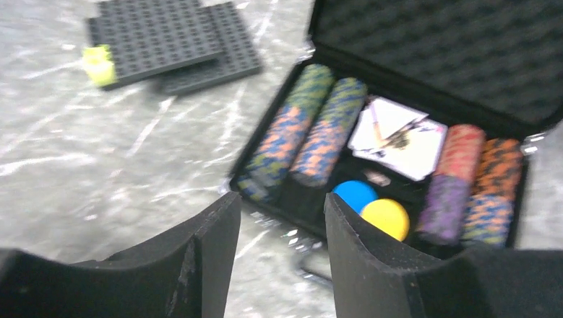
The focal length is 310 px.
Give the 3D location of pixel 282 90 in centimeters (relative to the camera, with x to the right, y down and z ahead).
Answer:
(0.1, -8.3, 37.8)

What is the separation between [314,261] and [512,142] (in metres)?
0.262

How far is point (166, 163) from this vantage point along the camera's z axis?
38.1cm

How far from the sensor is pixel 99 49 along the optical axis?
410 mm

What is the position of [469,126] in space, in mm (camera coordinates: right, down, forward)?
(218, -38, 354)

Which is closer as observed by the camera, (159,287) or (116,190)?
(159,287)

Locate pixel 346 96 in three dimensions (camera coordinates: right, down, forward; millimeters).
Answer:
(75, -73, 361)

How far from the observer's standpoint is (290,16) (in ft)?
1.551

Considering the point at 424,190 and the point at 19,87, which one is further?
the point at 19,87

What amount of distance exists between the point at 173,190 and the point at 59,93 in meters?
0.214

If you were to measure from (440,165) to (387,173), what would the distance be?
5.8 cm

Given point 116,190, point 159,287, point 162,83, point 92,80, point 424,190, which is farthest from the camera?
point 92,80

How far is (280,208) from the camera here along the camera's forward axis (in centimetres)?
33.8

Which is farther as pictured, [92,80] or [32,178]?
[92,80]

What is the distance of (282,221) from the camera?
1.026 ft

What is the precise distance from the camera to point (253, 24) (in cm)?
46.8

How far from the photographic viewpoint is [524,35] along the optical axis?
0.297 meters

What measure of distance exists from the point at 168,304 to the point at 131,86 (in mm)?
420

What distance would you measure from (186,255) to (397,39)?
35.6 cm

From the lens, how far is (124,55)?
0.381m

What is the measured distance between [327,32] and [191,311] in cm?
36.8

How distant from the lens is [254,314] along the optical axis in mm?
315

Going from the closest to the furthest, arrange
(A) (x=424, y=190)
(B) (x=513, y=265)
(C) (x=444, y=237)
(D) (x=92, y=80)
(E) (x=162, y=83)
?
(B) (x=513, y=265)
(C) (x=444, y=237)
(A) (x=424, y=190)
(E) (x=162, y=83)
(D) (x=92, y=80)
